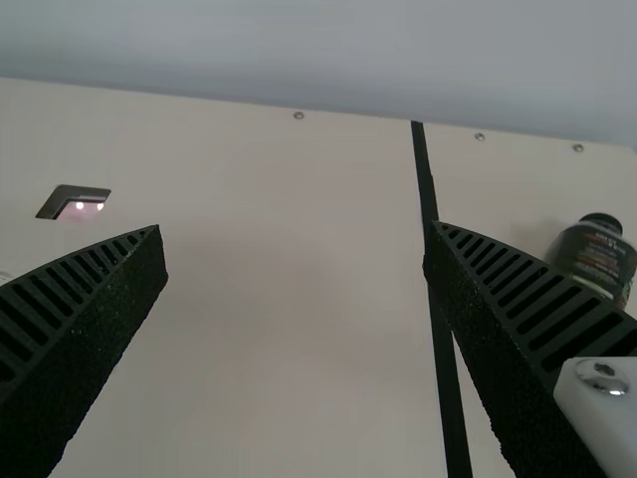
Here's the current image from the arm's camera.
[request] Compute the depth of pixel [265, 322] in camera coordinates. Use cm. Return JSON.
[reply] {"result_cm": 35.1}
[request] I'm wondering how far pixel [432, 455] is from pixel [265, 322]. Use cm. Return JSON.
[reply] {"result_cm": 17.1}
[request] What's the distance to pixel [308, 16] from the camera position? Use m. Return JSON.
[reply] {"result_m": 0.516}
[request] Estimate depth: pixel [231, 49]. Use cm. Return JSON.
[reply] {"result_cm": 55.6}
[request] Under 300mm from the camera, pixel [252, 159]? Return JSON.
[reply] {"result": false}
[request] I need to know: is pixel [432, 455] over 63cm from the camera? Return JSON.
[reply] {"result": false}
